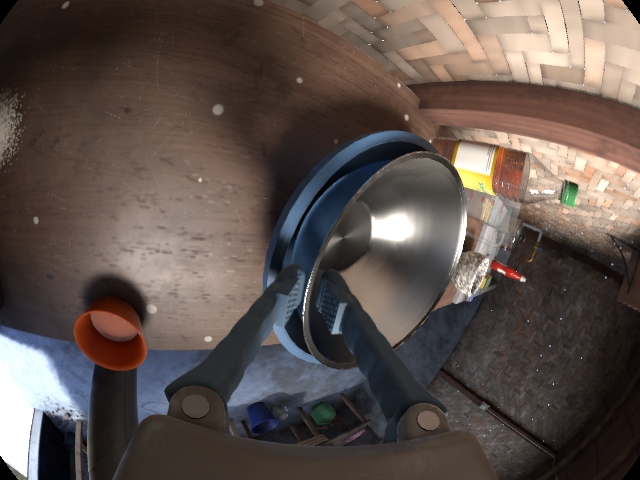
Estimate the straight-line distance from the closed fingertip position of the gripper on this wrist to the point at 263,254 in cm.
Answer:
12.4

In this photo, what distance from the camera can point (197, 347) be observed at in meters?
0.270

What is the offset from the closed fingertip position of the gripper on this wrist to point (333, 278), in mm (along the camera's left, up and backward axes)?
(-16, 8, 16)

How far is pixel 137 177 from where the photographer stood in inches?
6.76

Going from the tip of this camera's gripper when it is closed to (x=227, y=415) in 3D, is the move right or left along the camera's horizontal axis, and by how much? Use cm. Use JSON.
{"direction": "left", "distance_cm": 2.5}

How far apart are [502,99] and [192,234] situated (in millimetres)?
431

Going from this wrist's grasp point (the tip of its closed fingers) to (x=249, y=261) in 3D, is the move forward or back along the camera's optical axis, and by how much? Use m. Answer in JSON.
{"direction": "forward", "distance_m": 0.099}

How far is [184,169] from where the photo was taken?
196 mm

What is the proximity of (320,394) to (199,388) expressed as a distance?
101.05 inches

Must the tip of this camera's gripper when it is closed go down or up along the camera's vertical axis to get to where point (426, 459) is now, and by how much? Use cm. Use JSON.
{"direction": "down", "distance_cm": 2.2}

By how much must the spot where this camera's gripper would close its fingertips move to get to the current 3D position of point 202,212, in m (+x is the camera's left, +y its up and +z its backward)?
(0.116, 0.063, -0.049)

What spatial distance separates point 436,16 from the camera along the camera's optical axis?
15.2 cm

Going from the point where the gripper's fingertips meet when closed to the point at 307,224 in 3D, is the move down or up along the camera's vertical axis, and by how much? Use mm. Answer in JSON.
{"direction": "up", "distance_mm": 48}

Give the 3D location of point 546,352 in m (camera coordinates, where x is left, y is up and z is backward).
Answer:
(-1.785, -0.886, -1.045)

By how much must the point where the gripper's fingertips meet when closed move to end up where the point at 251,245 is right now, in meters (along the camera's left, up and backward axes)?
(0.074, 0.028, -0.093)

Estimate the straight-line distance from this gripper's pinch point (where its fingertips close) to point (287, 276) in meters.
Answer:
0.028

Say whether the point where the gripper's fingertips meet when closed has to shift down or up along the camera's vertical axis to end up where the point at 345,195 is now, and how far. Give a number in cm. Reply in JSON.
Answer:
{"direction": "up", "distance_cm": 6.9}

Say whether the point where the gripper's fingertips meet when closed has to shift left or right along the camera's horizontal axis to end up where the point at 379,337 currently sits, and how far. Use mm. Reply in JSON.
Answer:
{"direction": "right", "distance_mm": 37}

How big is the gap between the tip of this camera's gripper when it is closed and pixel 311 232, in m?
0.043

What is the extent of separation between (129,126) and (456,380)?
2.504 metres
